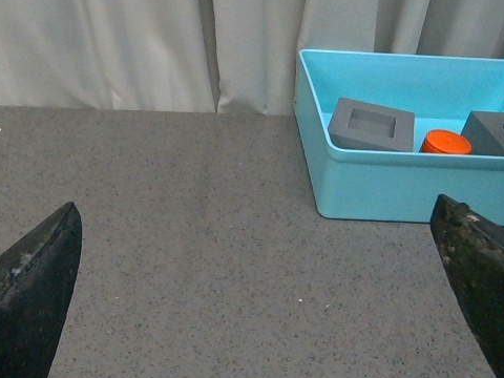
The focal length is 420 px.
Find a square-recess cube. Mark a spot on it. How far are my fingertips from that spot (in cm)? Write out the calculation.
Where the fingertips would meet: at (253, 212), depth ≈ 10.2 cm
Square-recess cube: at (360, 126), depth ≈ 48.2 cm
Forward = object depth − fingertip depth = 48.2 − 10.2 = 38.0 cm
Right of the fingertips ≈ 16.2 cm
Down from the fingertips ≈ -2.9 cm
Straight-line distance = √(forward² + right² + down²) = √(38.0² + 16.2² + (-2.9)²) = 41.4 cm
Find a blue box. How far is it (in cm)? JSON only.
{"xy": [357, 184], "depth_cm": 42.8}
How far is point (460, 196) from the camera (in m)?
0.430
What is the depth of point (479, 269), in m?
0.083
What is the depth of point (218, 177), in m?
0.524
